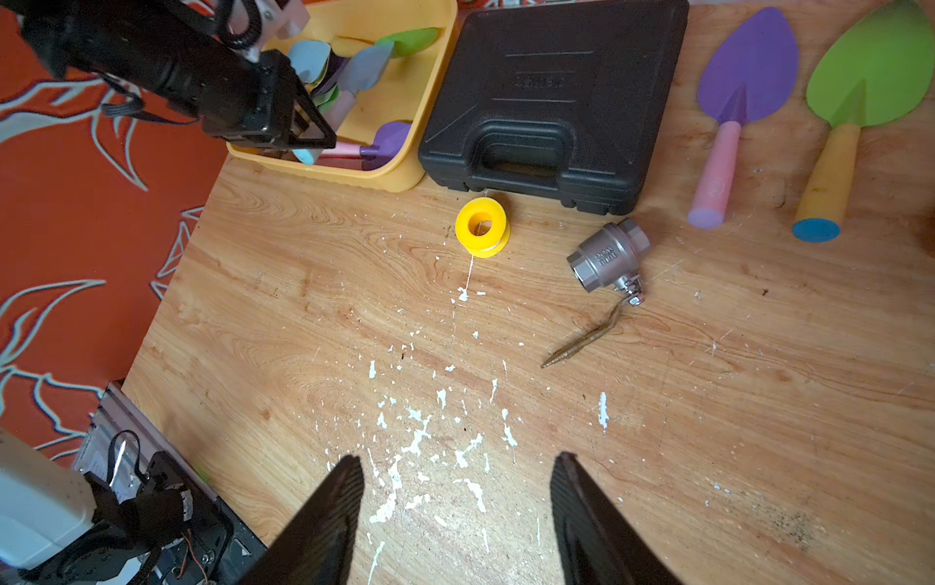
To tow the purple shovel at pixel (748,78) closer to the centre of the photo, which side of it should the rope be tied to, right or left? left
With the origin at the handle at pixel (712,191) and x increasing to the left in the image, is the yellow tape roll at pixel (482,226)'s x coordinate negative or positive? positive
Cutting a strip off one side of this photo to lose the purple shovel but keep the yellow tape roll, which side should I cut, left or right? right
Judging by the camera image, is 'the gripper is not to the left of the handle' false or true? false
